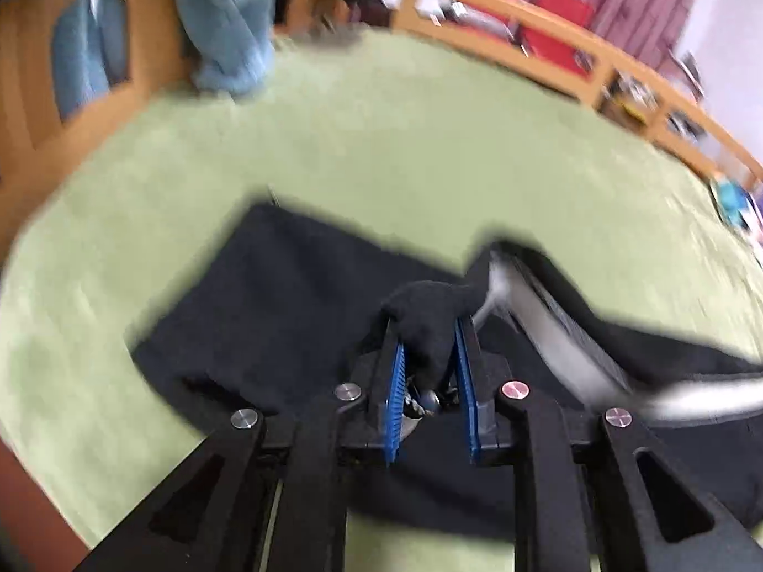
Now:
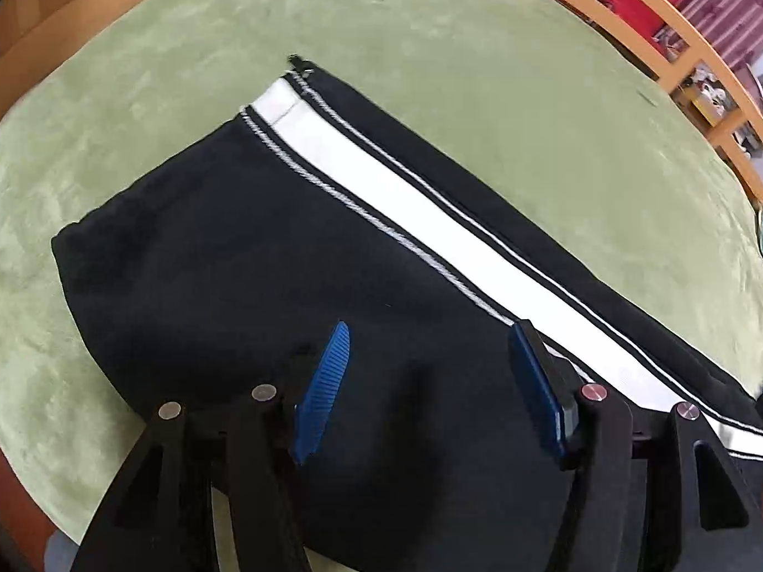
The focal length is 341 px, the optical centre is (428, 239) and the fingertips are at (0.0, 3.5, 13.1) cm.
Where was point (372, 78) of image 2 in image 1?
[318, 174]
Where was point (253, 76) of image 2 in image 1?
[221, 187]
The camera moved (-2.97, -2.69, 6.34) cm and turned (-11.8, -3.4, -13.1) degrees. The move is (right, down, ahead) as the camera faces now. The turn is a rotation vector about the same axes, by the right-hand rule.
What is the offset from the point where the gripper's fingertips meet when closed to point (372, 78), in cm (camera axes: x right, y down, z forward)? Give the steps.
Same point in image 1: (318, 174)
Lens distortion: too large to triangulate
Depth ≈ 27.6 cm
Right of the camera ≈ -5.0 cm
Down from the camera ≈ -14.4 cm
Offset = (right, down, depth) − fingertips = (-5.0, -14.4, 27.6) − (0.0, 3.5, 13.1) = (-5.0, -17.9, 14.5) cm
Between the fingers? no
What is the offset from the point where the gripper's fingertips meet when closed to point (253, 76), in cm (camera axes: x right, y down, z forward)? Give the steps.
Same point in image 1: (221, 187)
Lens distortion: too large to triangulate
Depth ≈ 22.3 cm
Right of the camera ≈ -13.9 cm
Down from the camera ≈ -13.0 cm
Offset = (right, down, depth) − fingertips = (-13.9, -13.0, 22.3) − (0.0, 3.5, 13.1) = (-13.9, -16.5, 9.2) cm
Between the fingers? no
